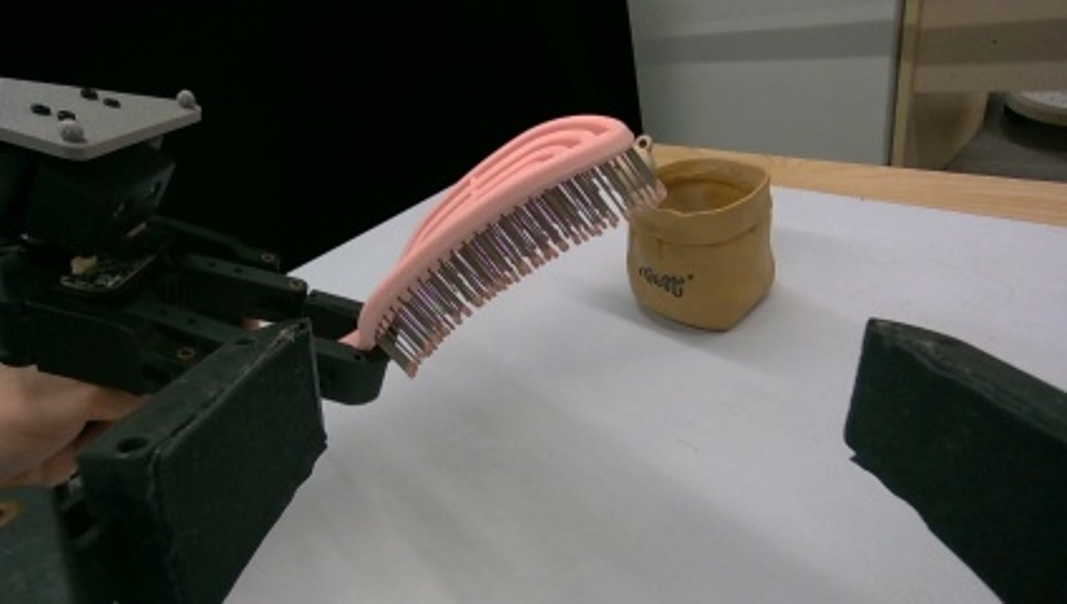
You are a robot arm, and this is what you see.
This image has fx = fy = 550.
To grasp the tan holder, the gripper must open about 0.08 meters.
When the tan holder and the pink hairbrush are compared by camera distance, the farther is the tan holder.
